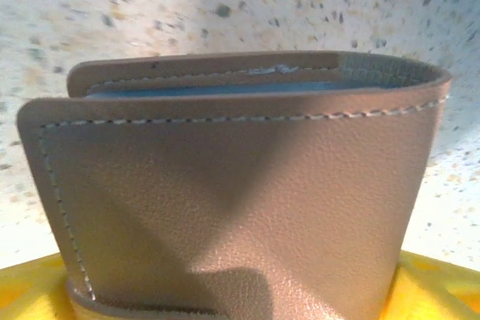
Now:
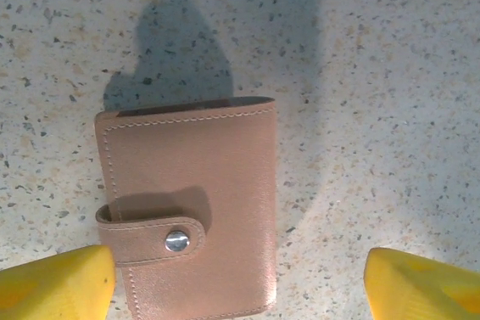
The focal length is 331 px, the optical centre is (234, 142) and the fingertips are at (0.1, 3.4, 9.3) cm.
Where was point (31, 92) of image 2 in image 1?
[47, 2]
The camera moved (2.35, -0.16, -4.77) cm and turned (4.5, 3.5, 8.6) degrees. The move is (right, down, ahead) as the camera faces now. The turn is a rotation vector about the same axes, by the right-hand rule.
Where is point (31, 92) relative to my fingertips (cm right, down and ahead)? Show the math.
Same point in image 1: (47, 2)
Lens distortion: small
Corrected for the turn = (47, 2) rotated by (-4.5, -3.5, -8.6) degrees = (7, 58)
Parallax in y = 58 - 92 = -34 px
Pixels from centre = 58 - 142 = -84 px
Depth = (focal length × move down - pixels from centre × move ahead) / parallax = (331 × (-0.16) - (-84) × (-4.77)) / (-34) = (-52.96 - 400.68) / (-34) = -453.64 / (-34) = 13.3 cm
Right of the camera = (x - centre x) × depth / focal length = (31 - 234) × 13.3 / 331 = -8.2 cm
Down from the camera = (y - centre y) × depth / focal length = (92 - 142) × 13.3 / 331 = -2.0 cm
Offset = (right, down, depth) - fingertips = (-8.2, -2.0, 13.3) - (0.1, 3.4, 9.3) = (-8.3, -5.4, 4.0) cm
If I closed now, would that point be between the fingertips? no
